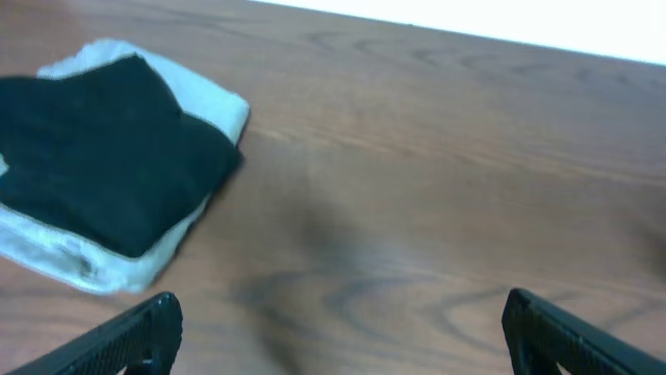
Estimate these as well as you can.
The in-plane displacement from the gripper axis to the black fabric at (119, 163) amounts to 20.3 cm left and 4.5 cm down.
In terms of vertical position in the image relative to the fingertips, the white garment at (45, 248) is further up.
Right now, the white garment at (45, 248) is 36.2 cm from the gripper tips.
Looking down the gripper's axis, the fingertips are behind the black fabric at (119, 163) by 22.1 cm.
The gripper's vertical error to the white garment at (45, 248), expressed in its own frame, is 12.3 cm down.
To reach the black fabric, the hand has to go left.
